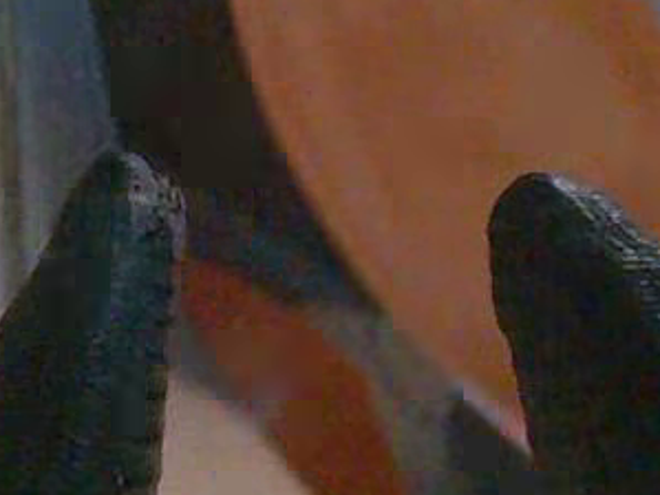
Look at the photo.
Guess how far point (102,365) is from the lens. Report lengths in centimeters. About 6.6 cm.
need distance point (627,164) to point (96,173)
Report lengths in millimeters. Approximately 239 mm.
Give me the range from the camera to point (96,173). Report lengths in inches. It's 3.6 in away.
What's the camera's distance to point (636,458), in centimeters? The depth is 7.0 cm.
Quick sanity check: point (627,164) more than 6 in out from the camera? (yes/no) Yes.
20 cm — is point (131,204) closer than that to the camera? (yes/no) Yes.
